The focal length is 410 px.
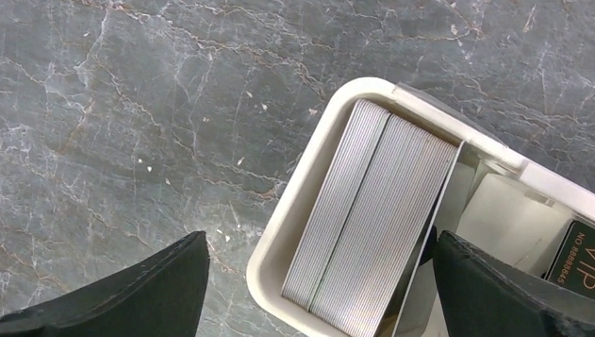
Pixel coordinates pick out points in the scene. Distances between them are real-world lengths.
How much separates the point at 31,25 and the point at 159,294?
22.8cm

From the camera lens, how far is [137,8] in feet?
0.78

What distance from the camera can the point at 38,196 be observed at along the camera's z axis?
0.857 feet

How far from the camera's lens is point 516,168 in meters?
0.14

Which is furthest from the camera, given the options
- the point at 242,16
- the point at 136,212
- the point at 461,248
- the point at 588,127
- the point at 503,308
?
the point at 136,212

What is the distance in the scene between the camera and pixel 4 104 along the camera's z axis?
0.866 ft

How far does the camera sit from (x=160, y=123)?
23.6 cm

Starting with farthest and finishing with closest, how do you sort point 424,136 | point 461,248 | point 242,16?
point 242,16 → point 424,136 → point 461,248

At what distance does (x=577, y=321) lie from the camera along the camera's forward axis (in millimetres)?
65

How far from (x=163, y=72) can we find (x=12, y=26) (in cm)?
10.4

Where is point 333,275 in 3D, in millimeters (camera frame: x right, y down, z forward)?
(14, 42, 157)

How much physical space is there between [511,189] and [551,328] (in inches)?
5.25

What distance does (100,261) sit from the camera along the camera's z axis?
0.25 meters

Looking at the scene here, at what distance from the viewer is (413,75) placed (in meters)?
0.20

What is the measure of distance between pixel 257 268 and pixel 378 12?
0.443 ft

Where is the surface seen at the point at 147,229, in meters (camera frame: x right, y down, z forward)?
(-0.087, 0.036, 0.242)

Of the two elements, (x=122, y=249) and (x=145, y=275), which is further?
(x=122, y=249)

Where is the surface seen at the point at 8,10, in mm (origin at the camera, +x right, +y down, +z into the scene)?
(-171, -93, 259)

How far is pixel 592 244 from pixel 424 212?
88 mm

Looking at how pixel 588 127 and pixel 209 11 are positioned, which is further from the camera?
pixel 209 11

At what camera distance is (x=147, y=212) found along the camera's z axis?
0.793 feet

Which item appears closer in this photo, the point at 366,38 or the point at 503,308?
the point at 503,308

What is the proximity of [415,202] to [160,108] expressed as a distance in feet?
0.51
